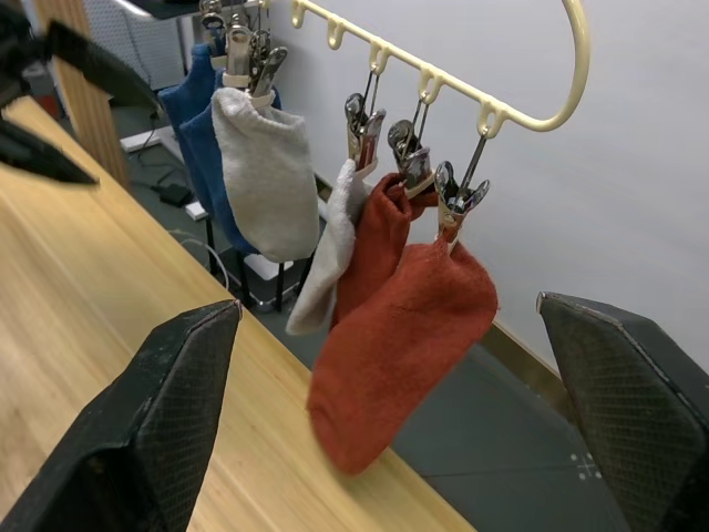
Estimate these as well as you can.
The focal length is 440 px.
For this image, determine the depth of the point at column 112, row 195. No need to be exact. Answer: Measured from the camera, the point at column 112, row 195 is 0.50 m away.
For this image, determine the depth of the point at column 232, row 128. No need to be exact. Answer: Measured from the camera, the point at column 232, row 128 is 0.33 m away.
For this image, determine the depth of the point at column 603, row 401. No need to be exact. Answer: Measured from the camera, the point at column 603, row 401 is 0.08 m away.
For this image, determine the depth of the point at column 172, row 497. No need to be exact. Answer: Measured from the camera, the point at column 172, row 497 is 0.07 m away.
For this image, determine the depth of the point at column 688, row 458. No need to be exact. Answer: Measured from the camera, the point at column 688, row 458 is 0.06 m away.
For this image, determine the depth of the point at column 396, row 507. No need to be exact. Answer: Measured from the camera, the point at column 396, row 507 is 0.33 m away.
